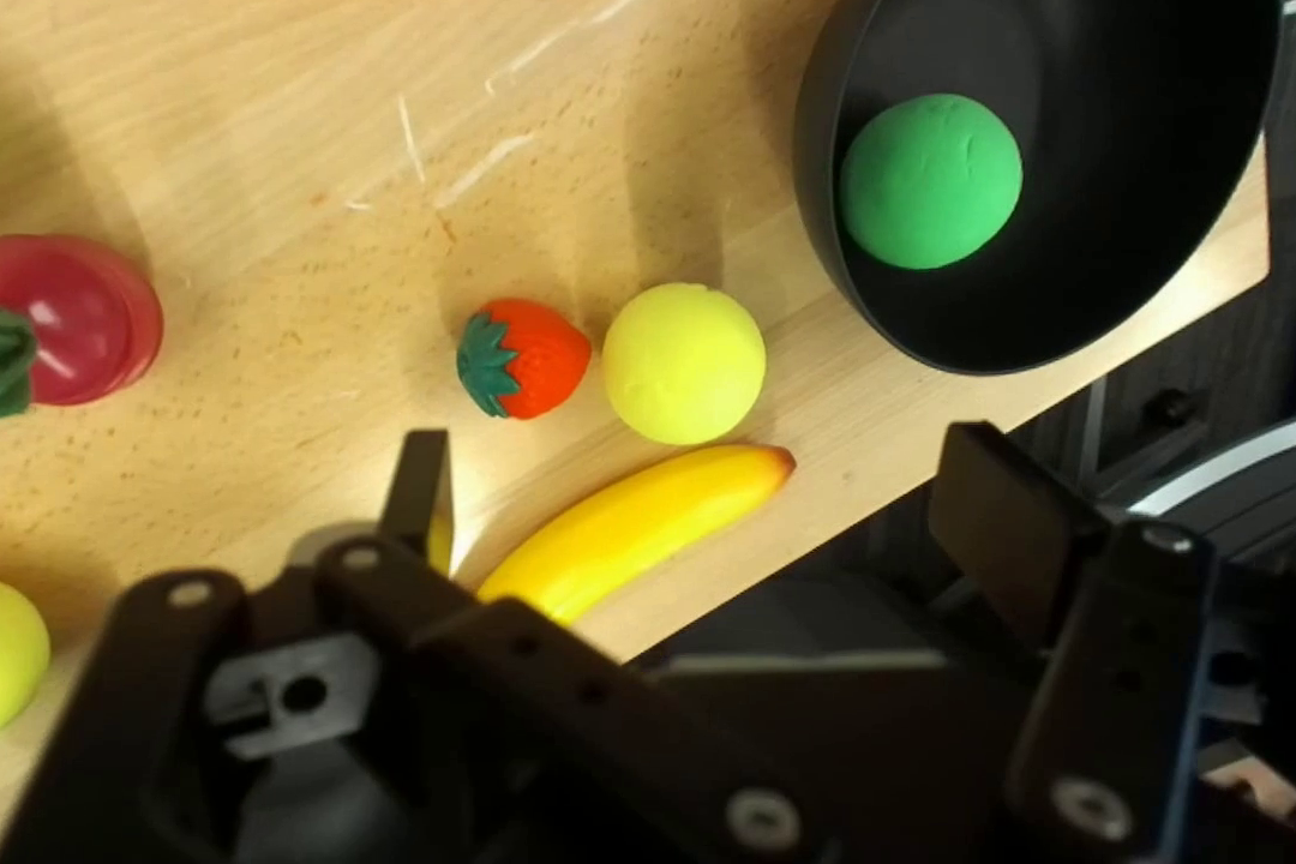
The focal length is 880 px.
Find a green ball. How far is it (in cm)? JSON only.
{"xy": [934, 160], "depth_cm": 29.2}
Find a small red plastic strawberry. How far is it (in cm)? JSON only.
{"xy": [523, 355], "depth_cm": 29.7}
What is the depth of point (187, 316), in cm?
30.2
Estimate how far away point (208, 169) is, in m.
0.284
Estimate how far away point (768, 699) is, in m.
0.089
